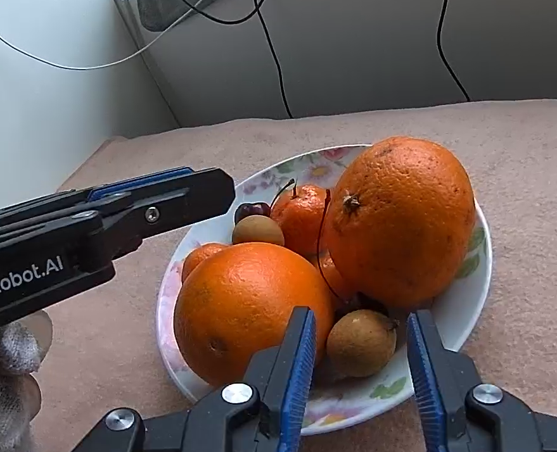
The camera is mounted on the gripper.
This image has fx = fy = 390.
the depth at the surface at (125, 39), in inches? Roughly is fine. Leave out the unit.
23

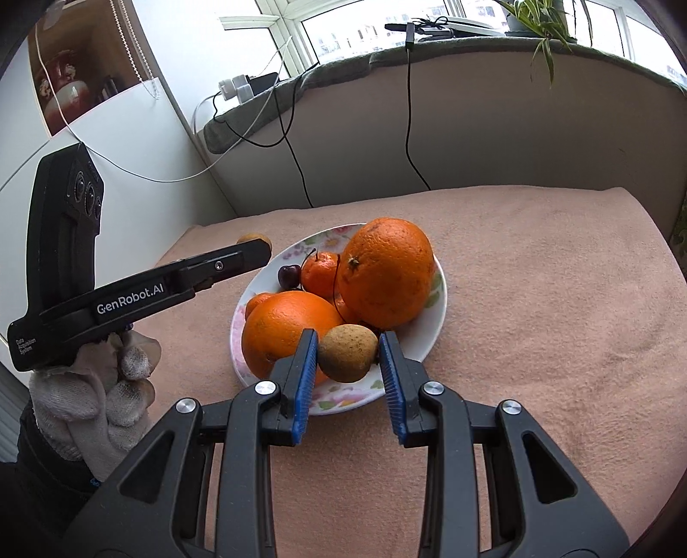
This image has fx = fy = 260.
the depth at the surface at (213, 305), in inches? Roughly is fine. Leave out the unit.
12

